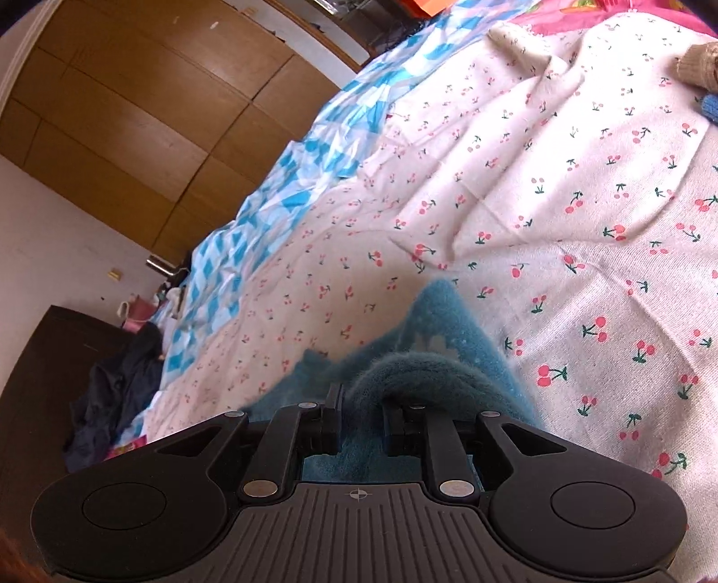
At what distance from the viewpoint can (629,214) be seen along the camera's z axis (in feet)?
0.46

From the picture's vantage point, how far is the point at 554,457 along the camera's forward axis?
61 mm

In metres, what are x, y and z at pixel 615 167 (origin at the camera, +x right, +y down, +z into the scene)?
(0.166, -0.093, 0.155)

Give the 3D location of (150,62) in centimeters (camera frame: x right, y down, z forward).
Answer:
(-125.5, -148.6, 128.7)

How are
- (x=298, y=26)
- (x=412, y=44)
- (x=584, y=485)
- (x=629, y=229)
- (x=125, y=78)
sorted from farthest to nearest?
(x=298, y=26), (x=125, y=78), (x=412, y=44), (x=629, y=229), (x=584, y=485)

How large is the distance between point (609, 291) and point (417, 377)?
0.387ft

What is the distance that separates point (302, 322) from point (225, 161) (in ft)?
6.32

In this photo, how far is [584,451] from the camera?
0.06 metres

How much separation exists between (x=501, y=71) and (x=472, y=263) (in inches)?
11.59

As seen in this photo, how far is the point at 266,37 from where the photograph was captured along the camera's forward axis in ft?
4.74

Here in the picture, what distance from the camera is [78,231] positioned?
5.127ft

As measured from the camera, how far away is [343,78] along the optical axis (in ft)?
6.18

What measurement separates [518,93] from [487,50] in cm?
19.3

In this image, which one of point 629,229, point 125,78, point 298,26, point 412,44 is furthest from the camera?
point 298,26

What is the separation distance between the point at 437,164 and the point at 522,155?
0.11 meters

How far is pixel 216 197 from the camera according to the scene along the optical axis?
196.6 cm

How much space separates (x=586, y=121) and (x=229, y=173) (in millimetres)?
2118

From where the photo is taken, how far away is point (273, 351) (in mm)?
383

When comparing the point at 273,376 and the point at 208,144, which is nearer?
the point at 273,376

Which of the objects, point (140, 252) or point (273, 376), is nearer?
point (273, 376)

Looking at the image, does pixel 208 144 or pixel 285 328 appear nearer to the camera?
pixel 285 328

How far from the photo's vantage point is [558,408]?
0.15 metres

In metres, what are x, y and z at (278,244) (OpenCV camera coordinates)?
(-0.132, -0.106, 0.524)
